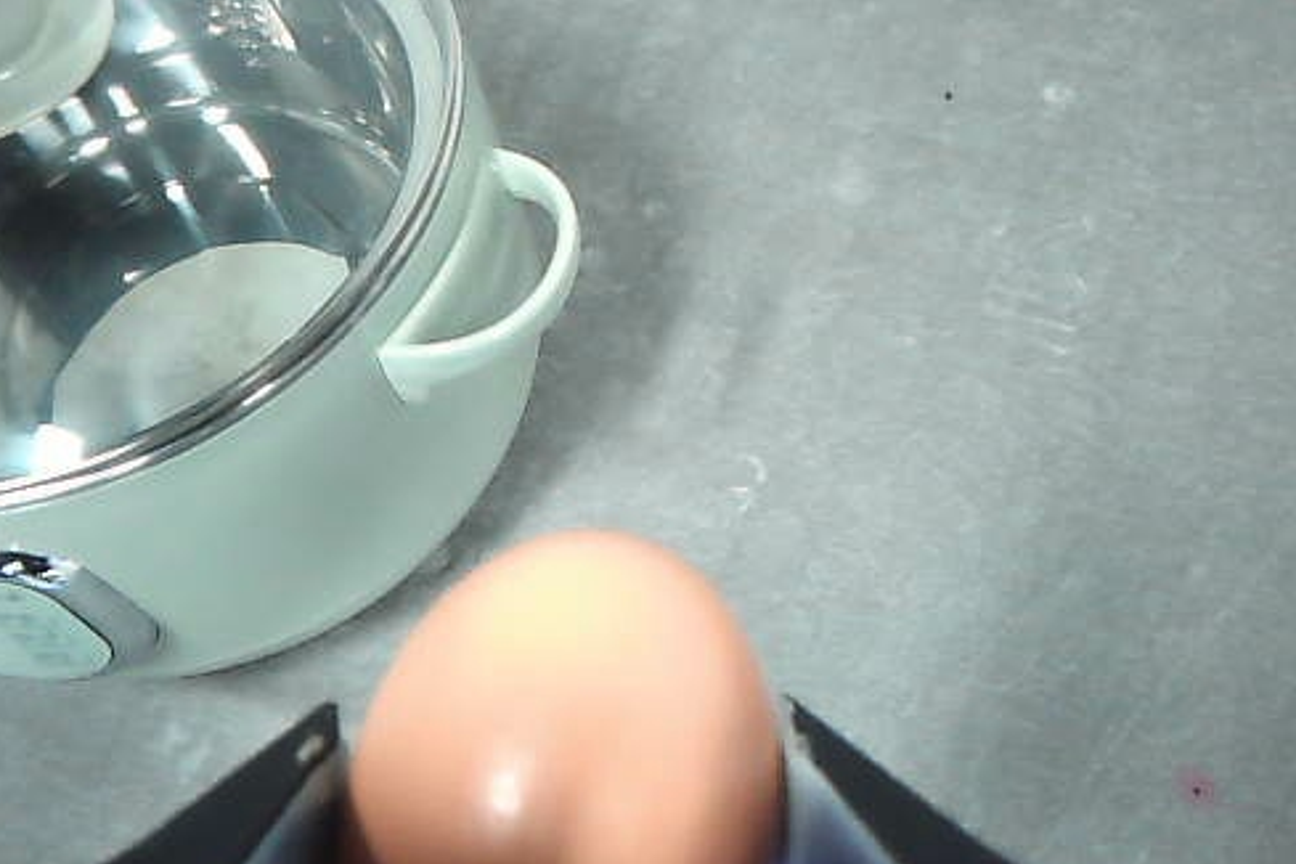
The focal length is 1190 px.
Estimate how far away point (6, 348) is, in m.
0.433
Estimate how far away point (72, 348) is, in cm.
45.0
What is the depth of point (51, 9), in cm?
29.8
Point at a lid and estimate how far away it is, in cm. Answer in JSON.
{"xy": [19, 239], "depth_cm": 43.5}
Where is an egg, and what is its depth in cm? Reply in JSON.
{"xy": [563, 838], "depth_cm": 9.9}
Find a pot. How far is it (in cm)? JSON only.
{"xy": [125, 295], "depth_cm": 45.8}
